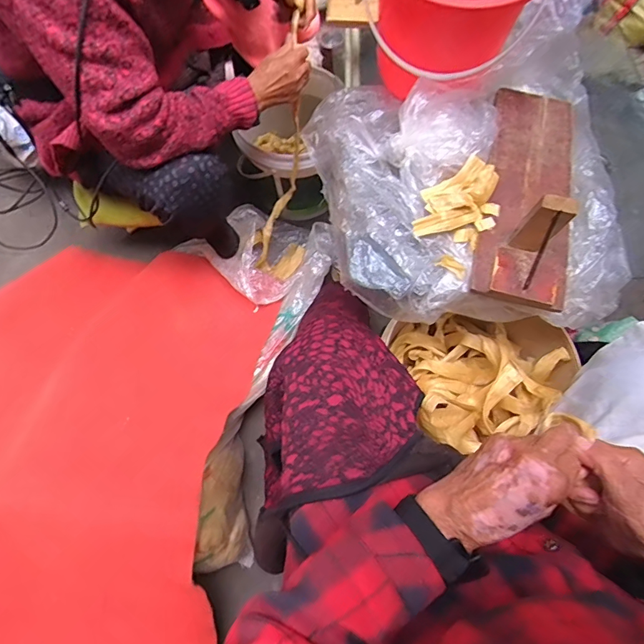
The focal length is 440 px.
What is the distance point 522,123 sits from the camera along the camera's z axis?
65.4cm

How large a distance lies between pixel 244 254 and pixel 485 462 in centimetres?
70.3

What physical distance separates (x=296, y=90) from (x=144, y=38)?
0.813 ft

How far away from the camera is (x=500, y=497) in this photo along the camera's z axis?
33.7cm

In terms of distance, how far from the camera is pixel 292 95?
75.3cm

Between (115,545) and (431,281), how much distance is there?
67.2 cm

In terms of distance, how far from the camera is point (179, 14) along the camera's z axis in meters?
0.69

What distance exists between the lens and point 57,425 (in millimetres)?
794

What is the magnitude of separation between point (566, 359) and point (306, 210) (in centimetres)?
68.6

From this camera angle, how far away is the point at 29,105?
0.75m

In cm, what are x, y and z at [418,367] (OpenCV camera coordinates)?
(15.1, 7.1, 68.7)

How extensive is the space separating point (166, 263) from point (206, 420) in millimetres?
398

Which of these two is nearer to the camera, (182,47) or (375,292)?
(375,292)

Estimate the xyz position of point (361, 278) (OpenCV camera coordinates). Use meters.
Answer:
(0.052, -0.057, 0.582)

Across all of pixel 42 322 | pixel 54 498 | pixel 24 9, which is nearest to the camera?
pixel 24 9

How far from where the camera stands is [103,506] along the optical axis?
74.0 centimetres

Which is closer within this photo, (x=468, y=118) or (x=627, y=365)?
(x=627, y=365)

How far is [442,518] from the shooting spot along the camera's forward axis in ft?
1.14

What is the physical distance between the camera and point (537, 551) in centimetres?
42.0

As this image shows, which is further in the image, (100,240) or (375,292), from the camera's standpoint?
(100,240)

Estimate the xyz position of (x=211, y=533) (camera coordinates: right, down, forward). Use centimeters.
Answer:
(-19.6, 37.5, 77.9)

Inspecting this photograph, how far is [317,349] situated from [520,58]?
49.6cm

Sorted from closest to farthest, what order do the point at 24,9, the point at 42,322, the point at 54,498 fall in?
1. the point at 24,9
2. the point at 54,498
3. the point at 42,322
